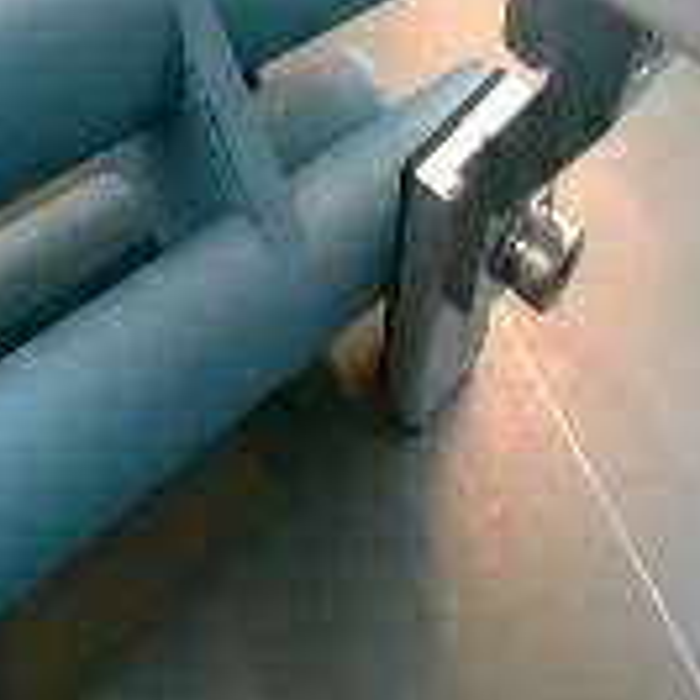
Between the point at (576, 560) and the point at (213, 518), how far is it (millimetres)?
Around 56 millimetres.

How far away from the viewer does the point at (213, 518) sit (millimetres)?
Around 124 millimetres.

At what distance from the camera does the point at (507, 597) appear (millimetres)?
Around 123 millimetres.

Estimate how far from the lens the point at (344, 497) is. I need it in millimetres.
Around 129 millimetres.

Find out if the point at (576, 560) is farther than 210 millimetres from the camera
Answer yes or no.
No.

I need to know: is the point at (160, 39) over 200 millimetres from the camera? Answer yes or no.
No.

